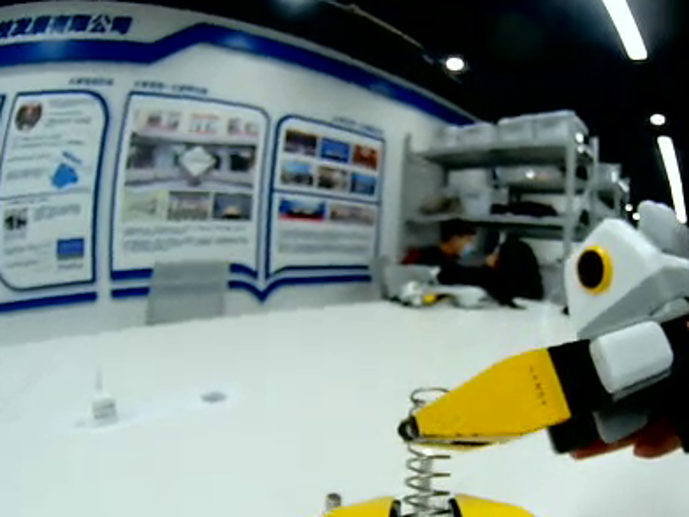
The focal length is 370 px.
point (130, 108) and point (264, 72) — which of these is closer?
point (130, 108)

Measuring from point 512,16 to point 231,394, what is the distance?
3.226m

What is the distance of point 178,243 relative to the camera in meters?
2.088

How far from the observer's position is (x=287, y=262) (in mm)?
2555

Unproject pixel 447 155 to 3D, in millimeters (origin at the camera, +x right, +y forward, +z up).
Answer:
(823, 2967, 884)

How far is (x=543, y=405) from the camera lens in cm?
9.6

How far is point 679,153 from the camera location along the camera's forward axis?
321.3 cm

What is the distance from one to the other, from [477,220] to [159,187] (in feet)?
6.973

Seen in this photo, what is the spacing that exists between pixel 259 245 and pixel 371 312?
1360 millimetres

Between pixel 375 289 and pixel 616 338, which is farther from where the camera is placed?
pixel 375 289

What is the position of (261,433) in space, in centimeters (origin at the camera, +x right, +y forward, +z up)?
(-10.7, 40.4, -20.2)

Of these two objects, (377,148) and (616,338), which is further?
(377,148)

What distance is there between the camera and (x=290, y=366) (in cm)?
66.2

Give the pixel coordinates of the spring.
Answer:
(426, 472)

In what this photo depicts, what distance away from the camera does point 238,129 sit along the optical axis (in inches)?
88.76

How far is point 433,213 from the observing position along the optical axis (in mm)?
3040

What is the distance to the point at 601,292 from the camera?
164 millimetres

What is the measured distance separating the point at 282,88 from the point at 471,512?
2.694m
